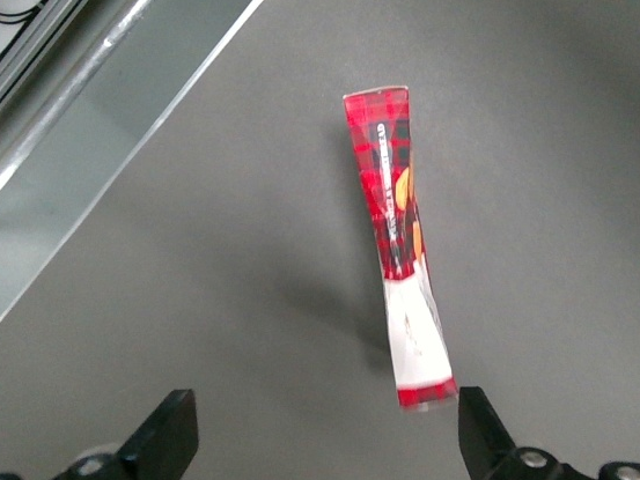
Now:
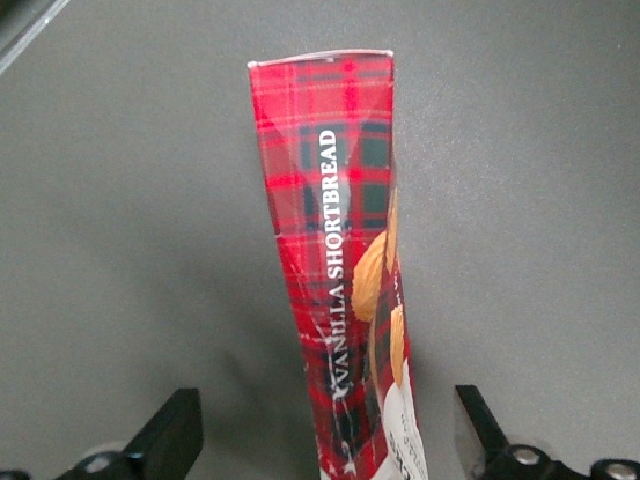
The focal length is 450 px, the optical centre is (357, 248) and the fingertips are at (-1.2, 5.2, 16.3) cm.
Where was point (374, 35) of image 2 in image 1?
[393, 63]
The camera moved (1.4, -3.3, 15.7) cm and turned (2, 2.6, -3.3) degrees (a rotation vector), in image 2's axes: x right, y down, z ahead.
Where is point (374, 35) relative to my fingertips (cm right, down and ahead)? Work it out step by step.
Match in image 1: (393, 63)
Lens distortion: small
Corrected for the turn = (393, 63) rotated by (-2, -2.6, 3.3) degrees = (382, 83)
Shift in y = 83 - 35 = 48 px
Pixels from centre = 83 - 248 = -165 px
Depth = (focal length * move down - pixels from centre * move ahead) / shift = (450 * (-3.3) - (-165) * 15.7) / 48 = (-1485 - (-2590.5)) / 48 = 1105.5 / 48 = 23.0 cm
Right of the camera = (x - centre x) * depth / focal length = (374 - 357) * 23.0 / 450 = 0.9 cm
Down from the camera = (y - centre y) * depth / focal length = (35 - 248) * 23.0 / 450 = -10.9 cm
From the fingertips = (right, down, depth) - fingertips = (0.9, -10.9, 23.0) - (-1.2, 5.2, 16.3) = (2.1, -16.1, 6.7) cm
Is that point where the fingertips would close? no
